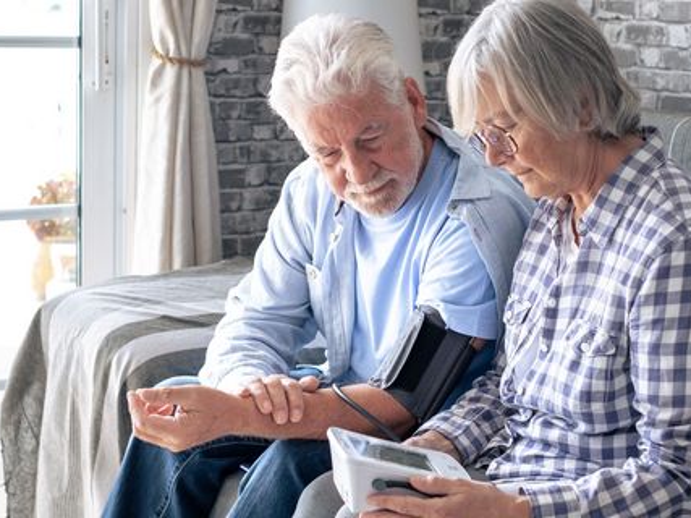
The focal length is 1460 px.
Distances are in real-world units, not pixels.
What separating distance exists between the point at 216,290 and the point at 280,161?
0.69 meters

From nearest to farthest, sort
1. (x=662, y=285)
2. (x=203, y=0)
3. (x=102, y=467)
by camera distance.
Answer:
1. (x=662, y=285)
2. (x=102, y=467)
3. (x=203, y=0)

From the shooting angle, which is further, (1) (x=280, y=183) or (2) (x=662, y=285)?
(1) (x=280, y=183)

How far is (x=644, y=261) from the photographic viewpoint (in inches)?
66.3

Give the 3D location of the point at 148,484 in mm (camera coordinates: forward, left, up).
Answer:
(2221, 302, -345)

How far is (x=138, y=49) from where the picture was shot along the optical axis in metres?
3.39

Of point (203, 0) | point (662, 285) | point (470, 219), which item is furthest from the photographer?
point (203, 0)

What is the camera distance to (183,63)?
10.9ft

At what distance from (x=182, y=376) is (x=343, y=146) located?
2.08ft

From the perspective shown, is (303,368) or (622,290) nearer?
(622,290)

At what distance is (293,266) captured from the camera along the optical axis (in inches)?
91.6

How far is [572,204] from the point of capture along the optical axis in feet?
6.18

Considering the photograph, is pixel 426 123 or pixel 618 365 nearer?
pixel 618 365

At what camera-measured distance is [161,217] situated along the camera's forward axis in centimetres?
328

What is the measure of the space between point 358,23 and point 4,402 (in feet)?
4.24

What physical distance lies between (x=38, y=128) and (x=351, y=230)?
4.42ft

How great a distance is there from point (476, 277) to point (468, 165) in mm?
190

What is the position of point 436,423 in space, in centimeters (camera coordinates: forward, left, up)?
(201, -13, -23)

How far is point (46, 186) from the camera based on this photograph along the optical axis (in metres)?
3.39

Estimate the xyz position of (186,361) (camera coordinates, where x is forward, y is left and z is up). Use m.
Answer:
(2.57, 0.28, -0.18)

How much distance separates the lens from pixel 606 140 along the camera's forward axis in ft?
5.91

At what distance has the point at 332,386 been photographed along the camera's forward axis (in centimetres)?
215

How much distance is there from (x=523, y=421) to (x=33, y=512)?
1.42 meters
